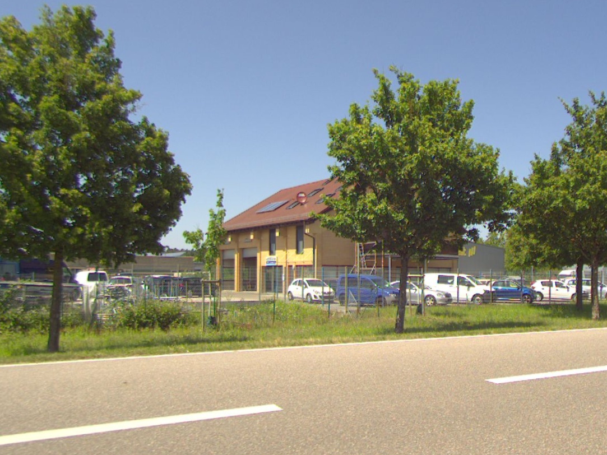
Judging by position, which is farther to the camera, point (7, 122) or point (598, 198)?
point (598, 198)

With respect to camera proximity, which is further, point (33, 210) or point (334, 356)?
point (33, 210)

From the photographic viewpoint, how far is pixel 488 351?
29.7 ft

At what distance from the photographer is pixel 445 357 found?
27.6 feet

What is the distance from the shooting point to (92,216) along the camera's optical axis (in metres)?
12.2

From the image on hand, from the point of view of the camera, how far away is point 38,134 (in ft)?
38.1

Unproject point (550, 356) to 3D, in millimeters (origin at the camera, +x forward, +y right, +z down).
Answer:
(8521, 3999, 2005)

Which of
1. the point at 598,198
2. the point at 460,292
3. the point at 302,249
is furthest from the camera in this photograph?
the point at 302,249

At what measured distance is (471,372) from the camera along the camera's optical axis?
24.1 ft

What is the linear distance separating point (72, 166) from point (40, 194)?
0.86 meters

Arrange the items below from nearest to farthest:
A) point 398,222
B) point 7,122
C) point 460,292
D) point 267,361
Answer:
1. point 267,361
2. point 7,122
3. point 398,222
4. point 460,292

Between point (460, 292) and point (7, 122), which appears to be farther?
point (460, 292)

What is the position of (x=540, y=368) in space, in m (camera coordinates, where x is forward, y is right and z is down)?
(7.52, 3.39, 1.94)

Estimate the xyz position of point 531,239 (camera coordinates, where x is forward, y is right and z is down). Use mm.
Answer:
(27203, 11627, 574)

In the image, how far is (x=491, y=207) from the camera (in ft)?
51.4

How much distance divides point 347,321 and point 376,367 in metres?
13.2

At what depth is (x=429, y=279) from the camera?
35335 mm

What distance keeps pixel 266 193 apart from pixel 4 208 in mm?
52979

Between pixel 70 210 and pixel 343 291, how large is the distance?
17199 mm

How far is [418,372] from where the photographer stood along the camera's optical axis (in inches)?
289

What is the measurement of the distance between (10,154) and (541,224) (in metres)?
18.5

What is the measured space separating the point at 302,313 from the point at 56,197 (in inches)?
584

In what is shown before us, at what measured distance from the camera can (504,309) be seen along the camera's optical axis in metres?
24.0
